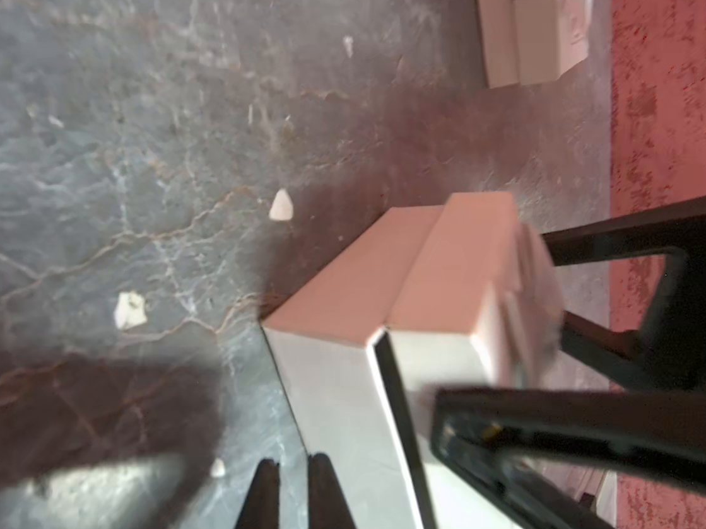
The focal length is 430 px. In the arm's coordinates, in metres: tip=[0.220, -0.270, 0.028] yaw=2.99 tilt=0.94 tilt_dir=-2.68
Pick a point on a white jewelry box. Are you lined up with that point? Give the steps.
White jewelry box: pixel (350, 359)
Going straight down, the gripper lands at: (241, 451)
Gap right in the image: about 0.007 m
Gap up in the image: about 0.025 m
Image right, in the arm's axes = (cos(yaw), sin(yaw)) = (cos(2.99), sin(2.99)) = (-0.989, 0.151)
Image up, in the arm's axes = (-sin(yaw), cos(yaw)) = (-0.151, -0.989)
Move = gap right * image right + gap up * image up = 0.007 * (-0.989, 0.151) + 0.025 * (-0.151, -0.989) = (-0.011, -0.024) m
Goal = tip + move = (0.220, -0.270) + (-0.011, -0.024) = (0.209, -0.294) m
Distance to move = sqrt((-0.011)^2 + (-0.024)^2) = 0.026 m
Lined up (within 0.02 m)? 0.026 >= 0.02, so no
